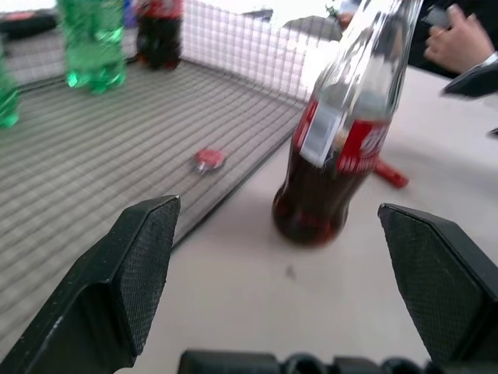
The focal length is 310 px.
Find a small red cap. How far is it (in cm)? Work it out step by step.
Location: (208, 160)
Edge pixels: (198, 162), (222, 155)
Size in pixels = sqrt((222 - 198)^2 + (162 - 155)^2) = 25 px
Actual size ≈ 2.3 cm
Depth = focal length * actual size / size in pixels = 310 * 2.3 / 25 = 28.5 cm
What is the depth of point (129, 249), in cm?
6.5
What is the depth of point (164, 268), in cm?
8.7
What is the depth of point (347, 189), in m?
0.188
